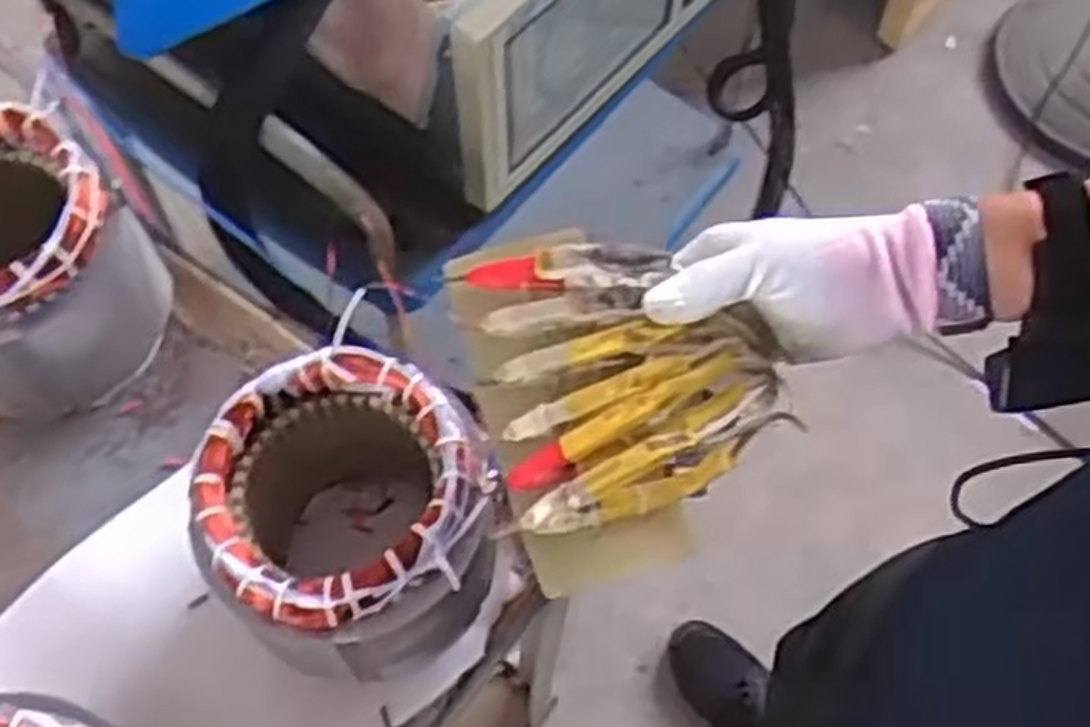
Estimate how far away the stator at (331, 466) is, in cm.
64.9
